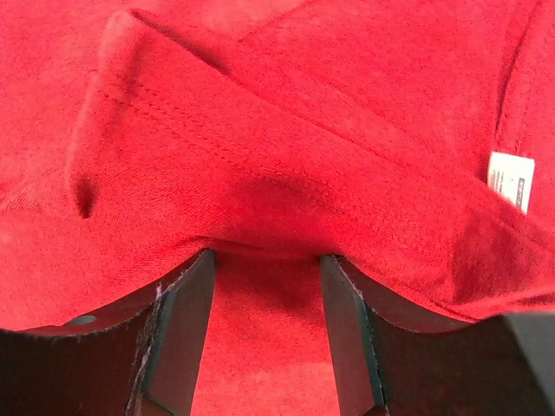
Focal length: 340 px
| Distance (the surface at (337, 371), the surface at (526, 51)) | 13.2 cm |
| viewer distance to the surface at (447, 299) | 13.7 cm |
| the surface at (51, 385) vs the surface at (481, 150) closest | The surface at (51, 385) |
